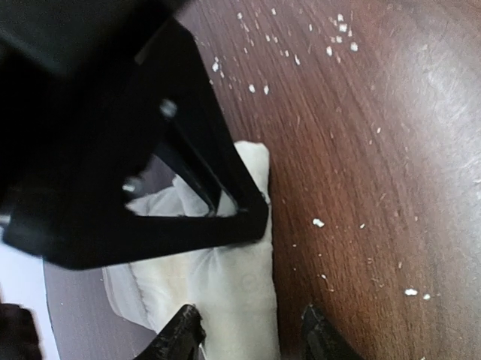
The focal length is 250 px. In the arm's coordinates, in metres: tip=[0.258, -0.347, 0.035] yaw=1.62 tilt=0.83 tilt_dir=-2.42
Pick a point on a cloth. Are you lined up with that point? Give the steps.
Cloth: pixel (226, 280)
Where the gripper would land, going straight down: (250, 318)
Gap right in the image ~ -0.008 m
Gap up in the image ~ 0.015 m
Image right, in the arm's axes = (cos(yaw), sin(yaw)) = (cos(1.62), sin(1.62)) = (-0.049, 0.999)
Image up, in the arm's axes = (-sin(yaw), cos(yaw)) = (-0.999, -0.049)
Move = gap right * image right + gap up * image up = -0.008 * (-0.049, 0.999) + 0.015 * (-0.999, -0.049) = (-0.015, -0.009) m
New position = tip + move = (0.258, -0.347) + (-0.015, -0.009) = (0.243, -0.356) m
Length of the move = sqrt((-0.015)**2 + (-0.009)**2) = 0.017 m
Lined up (within 0.02 m)? 0.017 < 0.02, so yes
